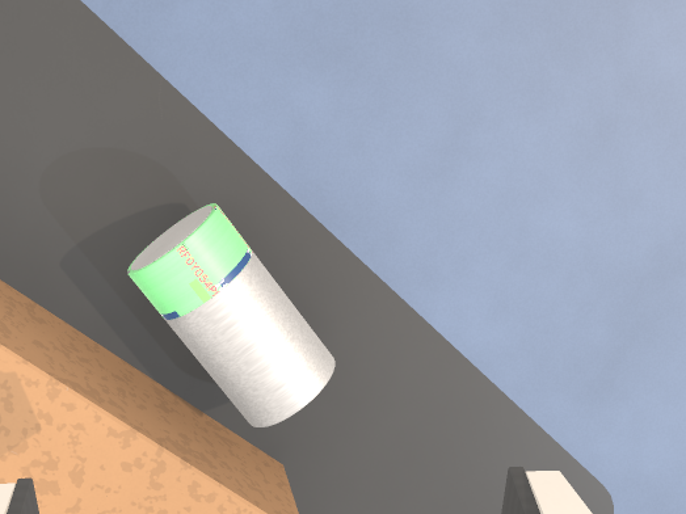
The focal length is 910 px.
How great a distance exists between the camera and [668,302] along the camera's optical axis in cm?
32.0

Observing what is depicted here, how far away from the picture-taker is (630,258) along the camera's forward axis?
1.028 feet

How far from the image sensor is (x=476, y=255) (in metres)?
0.30

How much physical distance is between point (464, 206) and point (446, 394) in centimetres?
6.4

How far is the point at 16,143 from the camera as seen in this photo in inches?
10.38

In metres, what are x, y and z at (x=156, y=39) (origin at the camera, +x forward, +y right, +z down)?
(0.266, -0.055, -0.064)

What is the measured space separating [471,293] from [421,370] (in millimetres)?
31

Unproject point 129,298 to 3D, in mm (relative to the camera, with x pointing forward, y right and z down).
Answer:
(281, -67, 13)

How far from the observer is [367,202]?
290 millimetres

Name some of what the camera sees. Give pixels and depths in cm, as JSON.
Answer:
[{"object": "battery", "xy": [234, 316], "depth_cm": 25.5}]

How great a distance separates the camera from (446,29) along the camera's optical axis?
283 mm

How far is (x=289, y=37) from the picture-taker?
274mm

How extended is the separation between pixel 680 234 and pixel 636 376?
51mm

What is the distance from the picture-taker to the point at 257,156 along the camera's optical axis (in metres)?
0.28
